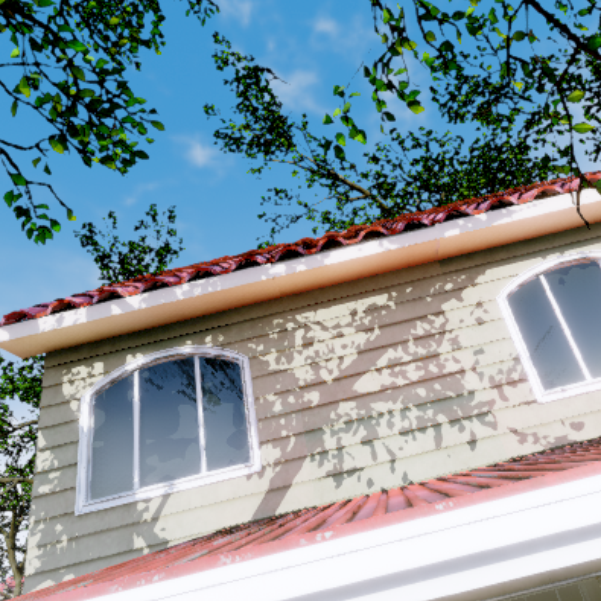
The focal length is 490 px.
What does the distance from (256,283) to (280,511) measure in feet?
8.15

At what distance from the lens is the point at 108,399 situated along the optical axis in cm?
602

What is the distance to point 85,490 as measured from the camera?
5512mm

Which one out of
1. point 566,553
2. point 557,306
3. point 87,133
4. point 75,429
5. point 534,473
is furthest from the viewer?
point 75,429

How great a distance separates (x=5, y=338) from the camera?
6.05 metres

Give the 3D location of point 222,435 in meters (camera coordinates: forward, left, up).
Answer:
(5.53, 0.83, -1.50)

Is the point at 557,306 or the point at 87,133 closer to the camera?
the point at 87,133

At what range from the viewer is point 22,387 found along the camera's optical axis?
65.2 feet

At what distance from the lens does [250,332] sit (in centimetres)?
599

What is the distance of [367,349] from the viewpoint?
5581 mm

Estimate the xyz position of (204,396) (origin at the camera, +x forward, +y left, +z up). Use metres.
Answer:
(5.80, 1.07, -1.11)

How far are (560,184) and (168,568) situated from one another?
6016 mm

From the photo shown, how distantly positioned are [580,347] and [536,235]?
150 cm

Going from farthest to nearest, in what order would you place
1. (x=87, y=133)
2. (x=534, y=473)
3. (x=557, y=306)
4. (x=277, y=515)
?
1. (x=557, y=306)
2. (x=277, y=515)
3. (x=87, y=133)
4. (x=534, y=473)

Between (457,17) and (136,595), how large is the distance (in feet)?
15.1

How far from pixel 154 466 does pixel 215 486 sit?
765 mm

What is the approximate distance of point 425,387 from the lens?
5.25m

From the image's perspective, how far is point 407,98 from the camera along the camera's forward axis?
4288 millimetres

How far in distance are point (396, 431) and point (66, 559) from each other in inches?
141

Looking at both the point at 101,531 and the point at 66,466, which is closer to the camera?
the point at 101,531

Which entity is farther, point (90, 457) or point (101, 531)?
point (90, 457)

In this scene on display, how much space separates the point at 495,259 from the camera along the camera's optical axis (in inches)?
227

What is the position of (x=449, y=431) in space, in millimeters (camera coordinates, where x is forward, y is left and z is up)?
(4990, -1586, -1381)
